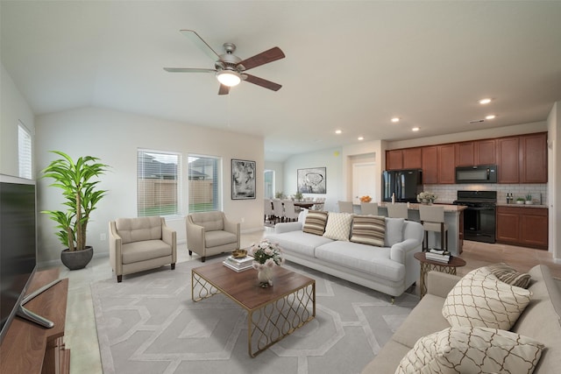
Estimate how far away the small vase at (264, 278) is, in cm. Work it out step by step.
Endpoints: (264, 267), (264, 288)
True size ≈ 19.9 cm
Size in pixels = 288 - 267 = 21 px
Focal length ≈ 230 px
Distance = focal length × true size / size in pixels = 230 × 19.9 / 21 = 218.0 cm
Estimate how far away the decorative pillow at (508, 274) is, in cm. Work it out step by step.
Endpoints: (485, 266), (529, 284)
True size ≈ 29.7 cm
Size in pixels = √((529 - 485)² + (284 - 266)²) = 48 px
Distance = focal length × true size / size in pixels = 230 × 29.7 / 48 = 142.3 cm
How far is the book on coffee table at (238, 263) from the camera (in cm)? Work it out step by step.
Endpoints: (222, 263), (253, 263)
True size ≈ 35.4 cm
Size in pixels = 253 - 222 = 31 px
Distance = focal length × true size / size in pixels = 230 × 35.4 / 31 = 262.6 cm
